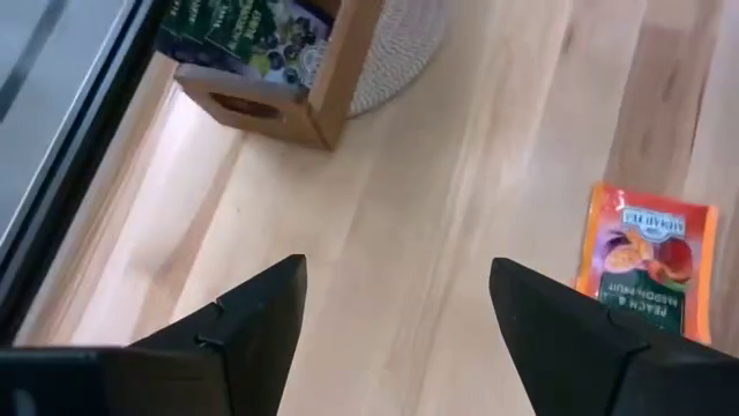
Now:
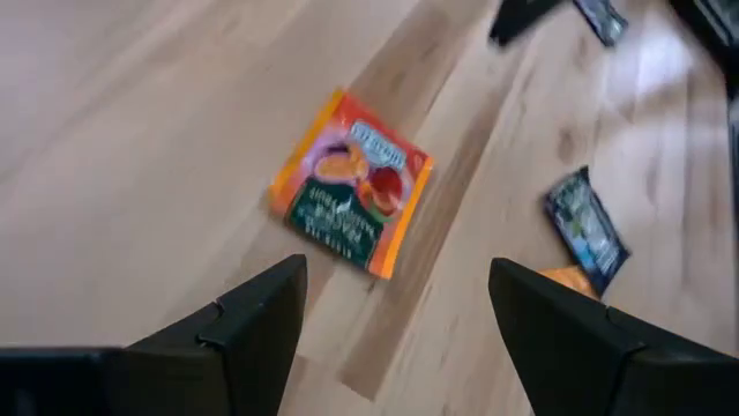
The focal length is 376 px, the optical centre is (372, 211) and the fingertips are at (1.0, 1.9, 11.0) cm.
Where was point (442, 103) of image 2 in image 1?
[706, 134]
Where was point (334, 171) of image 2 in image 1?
[622, 261]
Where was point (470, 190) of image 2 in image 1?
out of view
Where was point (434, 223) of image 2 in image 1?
out of view
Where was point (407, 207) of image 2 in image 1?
[702, 264]
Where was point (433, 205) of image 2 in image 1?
[730, 249]
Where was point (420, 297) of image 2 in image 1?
out of view
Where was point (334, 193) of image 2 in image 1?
[629, 282]
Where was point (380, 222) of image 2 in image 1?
[680, 291]
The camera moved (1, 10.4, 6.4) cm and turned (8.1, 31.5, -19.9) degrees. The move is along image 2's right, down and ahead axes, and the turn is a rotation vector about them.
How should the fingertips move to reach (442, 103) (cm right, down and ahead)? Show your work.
Same point in image 1: (706, 134)
Lens distortion: small
Corrected for the turn = (706, 134) rotated by (-8.1, -31.5, 19.9) degrees = (438, 259)
Shift in y = 259 − 103 = 156 px
Pixels from centre = 259 − 211 = 48 px
Depth = (focal length × move down − pixels from centre × move ahead) ÷ shift = (376 × 10.4 − 48 × 6.4) ÷ 156 = (3910.4 − 307.2) ÷ 156 = 3603.2 ÷ 156 = 23.1 cm
Right of the camera = (x − centre x) × depth ÷ focal length = (442 − 372) × 23.1 ÷ 376 = 4.3 cm
Down from the camera = (y − centre y) × depth ÷ focal length = (103 − 211) × 23.1 ÷ 376 = -6.6 cm
Offset = (right, down, depth) − fingertips = (4.3, -6.6, 23.1) − (1.0, 1.9, 11.0) = (3.3, -8.5, 12.1) cm
Is that point where the fingertips would close? no
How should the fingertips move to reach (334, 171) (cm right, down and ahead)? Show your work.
Same point in image 1: (622, 261)
Lens distortion: small
Corrected for the turn = (622, 261) rotated by (-8.1, -31.5, 19.9) degrees = (358, 344)
Shift in y = 344 − 171 = 173 px
Pixels from centre = 344 − 211 = 133 px
Depth = (focal length × move down − pixels from centre × move ahead) ÷ shift = (376 × 10.4 − 133 × 6.4) ÷ 173 = (3910.4 − 851.2) ÷ 173 = 3059.2 ÷ 173 = 17.7 cm
Right of the camera = (x − centre x) × depth ÷ focal length = (334 − 372) × 17.7 ÷ 376 = -1.8 cm
Down from the camera = (y − centre y) × depth ÷ focal length = (171 − 211) × 17.7 ÷ 376 = -1.9 cm
Offset = (right, down, depth) − fingertips = (-1.8, -1.9, 17.7) − (1.0, 1.9, 11.0) = (-2.8, -3.8, 6.7) cm
Is that point where the fingertips would close? no
